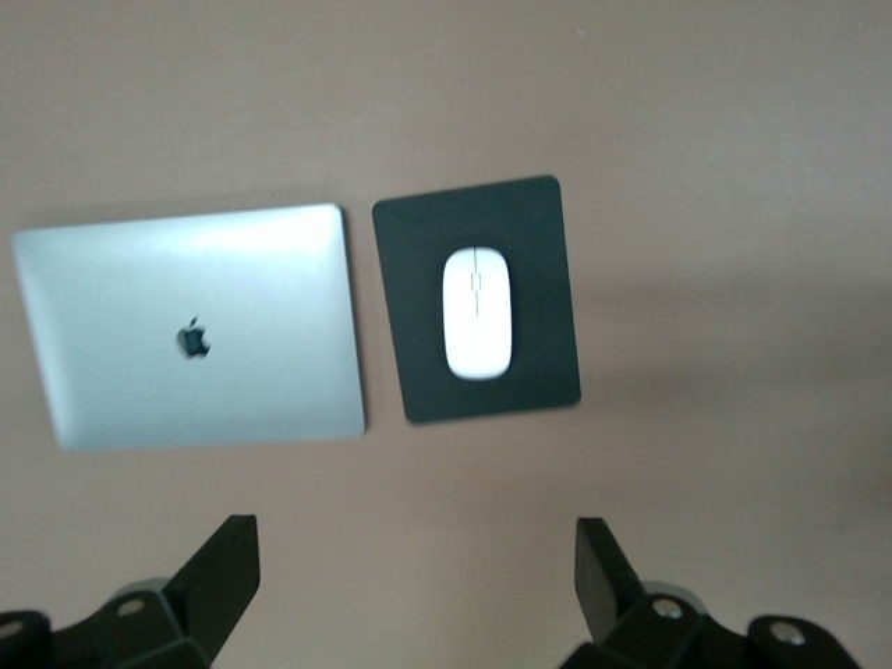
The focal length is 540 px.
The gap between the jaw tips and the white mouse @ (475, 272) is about 32.5 cm.
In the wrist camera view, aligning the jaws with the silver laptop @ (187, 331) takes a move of 23.3 cm left and 4.2 cm up.
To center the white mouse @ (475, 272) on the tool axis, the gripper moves 3.2 cm right and 9.4 cm up.
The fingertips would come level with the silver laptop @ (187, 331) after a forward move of 33.6 cm.
